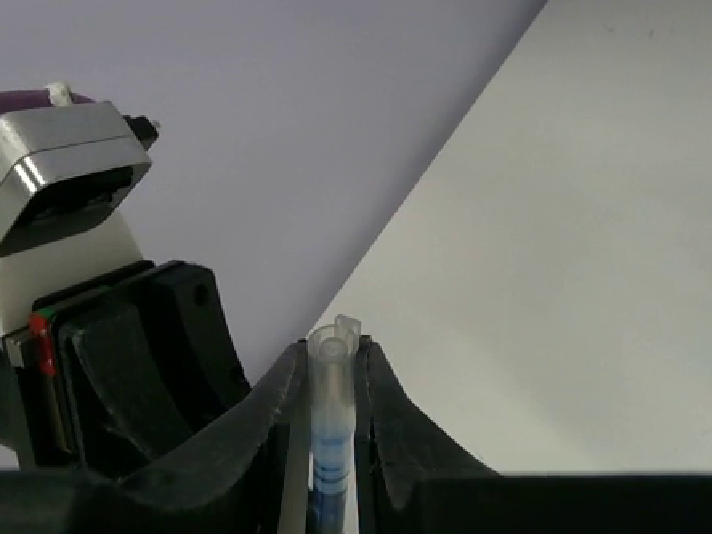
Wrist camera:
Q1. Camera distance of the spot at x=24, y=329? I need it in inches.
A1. 7.5in

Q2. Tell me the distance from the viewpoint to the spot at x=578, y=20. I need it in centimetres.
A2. 62.0cm

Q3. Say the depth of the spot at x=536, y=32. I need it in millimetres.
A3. 665mm

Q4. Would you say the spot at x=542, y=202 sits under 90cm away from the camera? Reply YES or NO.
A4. YES

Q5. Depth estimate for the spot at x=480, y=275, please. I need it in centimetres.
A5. 54.4cm

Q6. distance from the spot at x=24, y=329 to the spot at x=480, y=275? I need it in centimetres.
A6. 40.9cm

